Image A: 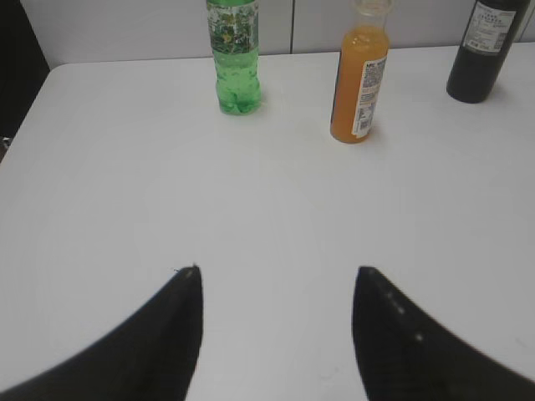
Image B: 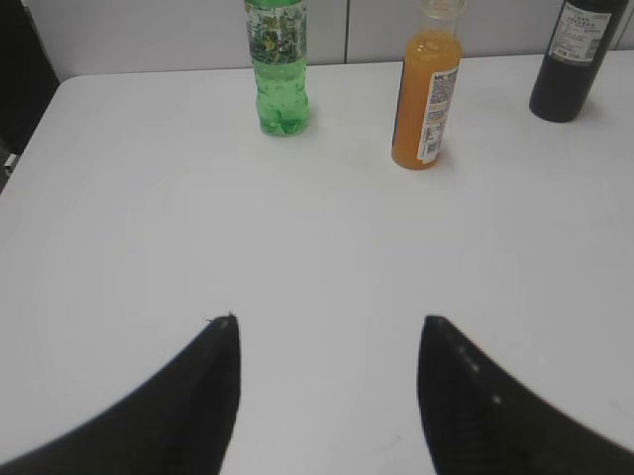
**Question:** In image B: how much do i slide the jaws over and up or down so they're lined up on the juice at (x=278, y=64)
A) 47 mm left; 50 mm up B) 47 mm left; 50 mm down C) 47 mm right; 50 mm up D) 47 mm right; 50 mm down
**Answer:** A

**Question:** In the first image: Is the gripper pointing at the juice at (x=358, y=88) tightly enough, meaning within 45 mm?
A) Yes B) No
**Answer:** B

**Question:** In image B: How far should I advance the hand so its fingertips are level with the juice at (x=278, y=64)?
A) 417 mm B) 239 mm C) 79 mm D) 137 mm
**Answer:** A

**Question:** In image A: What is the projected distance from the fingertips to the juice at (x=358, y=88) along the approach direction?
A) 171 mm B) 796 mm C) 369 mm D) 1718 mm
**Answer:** C

